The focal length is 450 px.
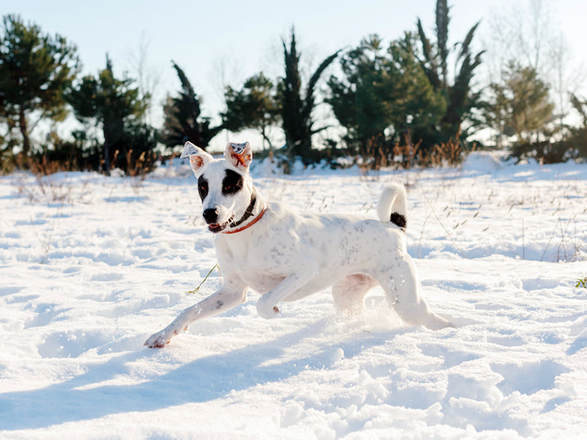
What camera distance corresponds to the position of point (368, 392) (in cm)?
215

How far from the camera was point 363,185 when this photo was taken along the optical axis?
463 inches

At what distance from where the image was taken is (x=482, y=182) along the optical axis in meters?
12.9

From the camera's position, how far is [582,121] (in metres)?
18.0

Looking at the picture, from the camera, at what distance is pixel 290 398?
7.05 feet

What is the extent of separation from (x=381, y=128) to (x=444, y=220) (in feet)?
43.1

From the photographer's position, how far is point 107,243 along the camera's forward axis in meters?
6.09

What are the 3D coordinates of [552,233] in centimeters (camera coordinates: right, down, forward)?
(329, 18, 577)

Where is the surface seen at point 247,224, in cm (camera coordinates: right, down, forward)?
(-26, 3, 260)

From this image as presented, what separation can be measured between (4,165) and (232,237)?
61.7 feet

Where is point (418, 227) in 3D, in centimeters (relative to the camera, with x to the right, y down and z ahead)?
(181, 12, 660)

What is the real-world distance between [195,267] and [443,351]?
3.06 meters

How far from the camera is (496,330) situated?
2.94 metres

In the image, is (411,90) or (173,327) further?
(411,90)

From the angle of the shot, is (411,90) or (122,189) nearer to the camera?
(122,189)

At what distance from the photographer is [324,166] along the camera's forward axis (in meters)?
20.5

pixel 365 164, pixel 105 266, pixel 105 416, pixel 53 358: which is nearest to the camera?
pixel 105 416

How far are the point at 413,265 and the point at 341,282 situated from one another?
512 mm

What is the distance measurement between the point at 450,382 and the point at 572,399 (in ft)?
1.67

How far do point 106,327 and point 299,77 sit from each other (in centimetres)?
1961

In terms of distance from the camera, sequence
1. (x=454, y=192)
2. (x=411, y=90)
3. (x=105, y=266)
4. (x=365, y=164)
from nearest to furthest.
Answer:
1. (x=105, y=266)
2. (x=454, y=192)
3. (x=365, y=164)
4. (x=411, y=90)

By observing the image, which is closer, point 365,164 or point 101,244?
point 101,244

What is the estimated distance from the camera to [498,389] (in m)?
2.14
